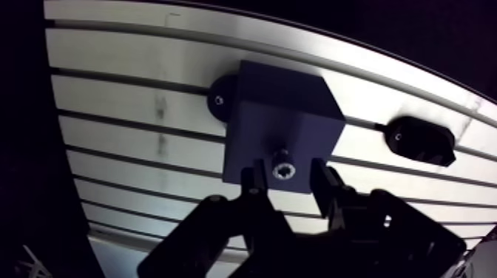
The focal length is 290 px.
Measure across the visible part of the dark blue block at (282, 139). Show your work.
Physical span ≈ 9.9 cm
Endpoints: (275, 189), (294, 70)
Span in pixels = √((294 − 275)² + (189 − 70)²) = 121 px
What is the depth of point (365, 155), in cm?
29.2
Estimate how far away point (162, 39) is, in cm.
22.0
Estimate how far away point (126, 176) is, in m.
0.32
